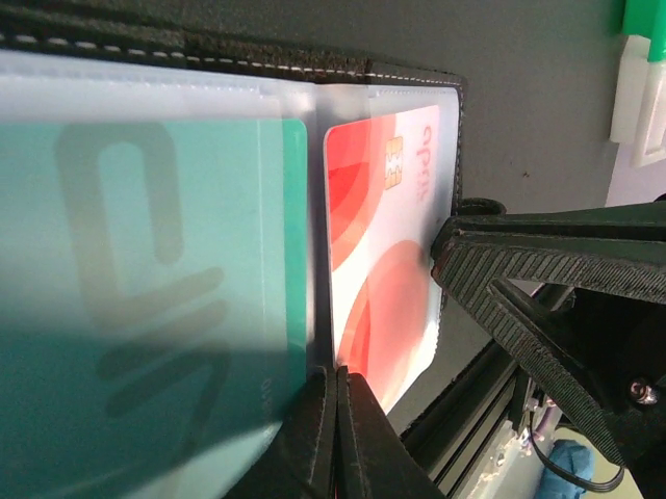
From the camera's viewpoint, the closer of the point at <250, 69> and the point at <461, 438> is the point at <250, 69>.
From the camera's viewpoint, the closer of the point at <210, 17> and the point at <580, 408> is the point at <210, 17>.
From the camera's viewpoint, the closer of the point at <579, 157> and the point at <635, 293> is the point at <635, 293>.
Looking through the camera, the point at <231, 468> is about 7.1 cm away.
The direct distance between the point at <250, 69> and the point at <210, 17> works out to 1.0 cm.
